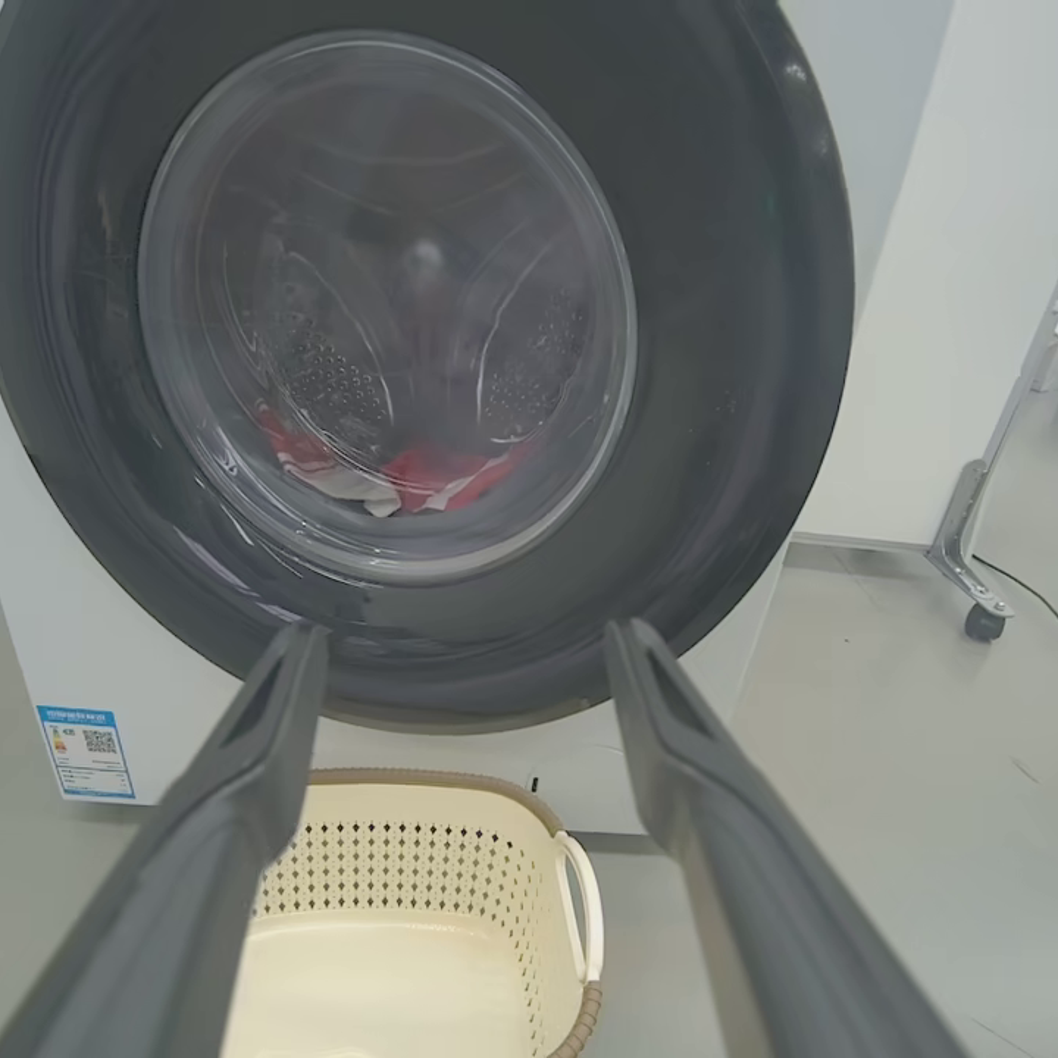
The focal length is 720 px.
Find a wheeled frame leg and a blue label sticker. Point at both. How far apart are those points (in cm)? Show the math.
Wheeled frame leg: at (985, 622), depth ≈ 99.1 cm
Blue label sticker: at (77, 729), depth ≈ 56.4 cm
Offset across the image ≈ 103.9 cm
Depth offset = 99.1 − 56.4 = 42.7 cm
Total distance = √(offset across the image² + depth offset²) = √(103.9² + 42.7²) = 112.3 cm
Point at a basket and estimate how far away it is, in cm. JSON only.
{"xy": [423, 957], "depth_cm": 52.0}
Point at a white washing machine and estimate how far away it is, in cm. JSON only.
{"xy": [384, 266], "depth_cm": 46.0}
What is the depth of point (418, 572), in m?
0.462
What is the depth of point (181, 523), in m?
0.453
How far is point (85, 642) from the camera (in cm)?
52.4
